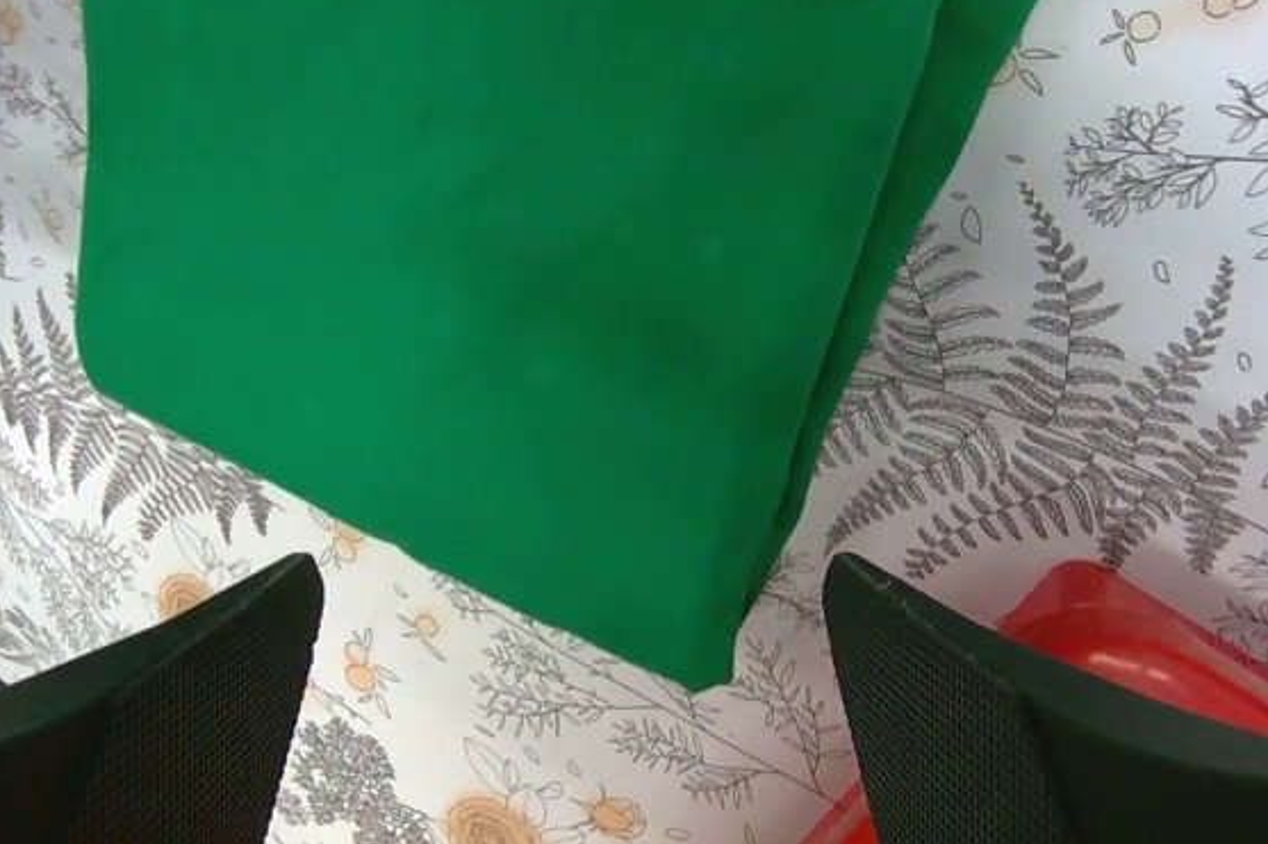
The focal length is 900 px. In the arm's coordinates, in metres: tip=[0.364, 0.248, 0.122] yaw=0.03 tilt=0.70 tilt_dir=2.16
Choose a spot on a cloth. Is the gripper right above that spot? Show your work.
Cloth: at (586, 171)
Spot straight below the gripper: (703, 450)
Gap right in the image: about -0.030 m
Gap up in the image: about 0.065 m
Image right, in the arm's axes = (cos(yaw), sin(yaw)) = (cos(0.03), sin(0.03)) = (1.000, 0.030)
Image up, in the arm's axes = (-sin(yaw), cos(yaw)) = (-0.030, 1.000)
Move = gap right * image right + gap up * image up = -0.030 * (1.000, 0.030) + 0.065 * (-0.030, 1.000) = (-0.032, 0.064) m
Goal = tip + move = (0.364, 0.248) + (-0.032, 0.064) = (0.332, 0.312) m
Length of the move = sqrt((-0.032)^2 + 0.064^2) = 0.072 m
Lined up (within 0.02 m)? 0.072 >= 0.02, so no
